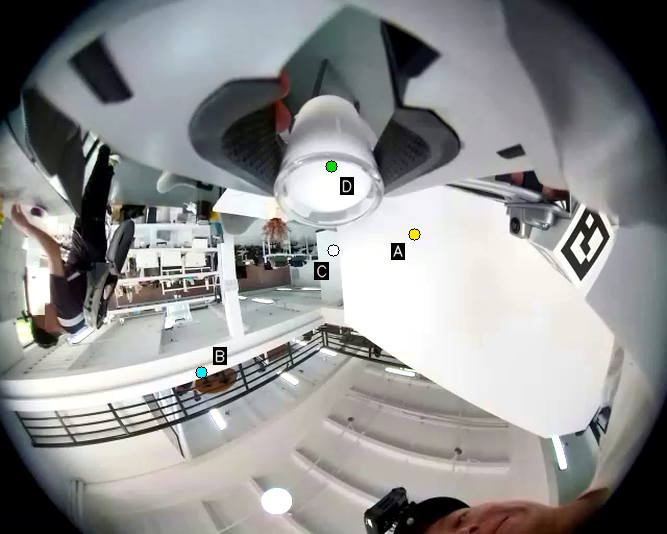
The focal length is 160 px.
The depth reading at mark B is 1.82 m.
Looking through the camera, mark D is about 0.07 m away.
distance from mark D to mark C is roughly 5.38 m
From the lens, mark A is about 1.08 m away.
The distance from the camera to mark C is 5.40 m.
